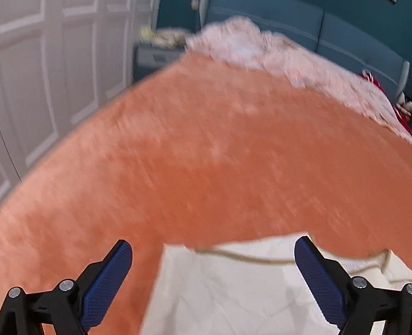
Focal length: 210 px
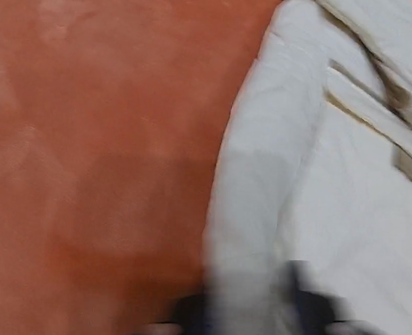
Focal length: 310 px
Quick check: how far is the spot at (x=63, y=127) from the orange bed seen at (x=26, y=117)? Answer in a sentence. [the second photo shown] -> My estimate is 0.020m.
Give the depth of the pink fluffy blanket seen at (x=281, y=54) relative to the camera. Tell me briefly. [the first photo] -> Close to 1.121m.
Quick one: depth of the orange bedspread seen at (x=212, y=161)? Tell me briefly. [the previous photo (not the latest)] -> Approximately 0.410m.
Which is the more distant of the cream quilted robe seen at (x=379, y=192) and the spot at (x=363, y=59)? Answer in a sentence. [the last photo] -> The spot at (x=363, y=59) is more distant.
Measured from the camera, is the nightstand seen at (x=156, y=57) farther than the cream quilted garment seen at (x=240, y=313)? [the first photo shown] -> yes
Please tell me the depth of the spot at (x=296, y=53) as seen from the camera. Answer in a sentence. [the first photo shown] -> It's roughly 1.165m from the lens.
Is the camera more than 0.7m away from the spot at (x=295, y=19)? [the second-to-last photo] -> yes
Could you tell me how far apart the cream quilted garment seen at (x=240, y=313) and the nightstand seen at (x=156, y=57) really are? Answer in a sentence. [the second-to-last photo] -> They're about 1.731m apart.
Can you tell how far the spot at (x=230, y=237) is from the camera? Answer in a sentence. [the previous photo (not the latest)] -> The depth is 0.284m.
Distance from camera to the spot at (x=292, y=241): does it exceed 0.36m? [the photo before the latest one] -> no
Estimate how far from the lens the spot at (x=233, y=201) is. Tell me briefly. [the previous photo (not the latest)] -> Roughly 0.341m from the viewpoint.
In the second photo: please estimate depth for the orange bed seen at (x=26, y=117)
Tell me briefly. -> Somewhere near 0.127m.
